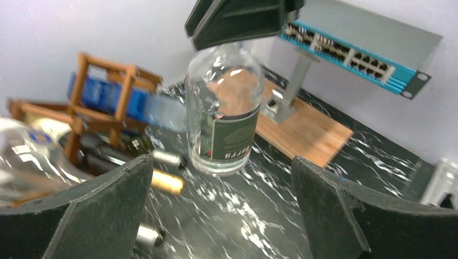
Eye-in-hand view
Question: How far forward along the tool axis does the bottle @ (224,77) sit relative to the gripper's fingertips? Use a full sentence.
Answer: Along the tool axis, the bottle @ (224,77) sits beyond the tool tip by 85 millimeters.

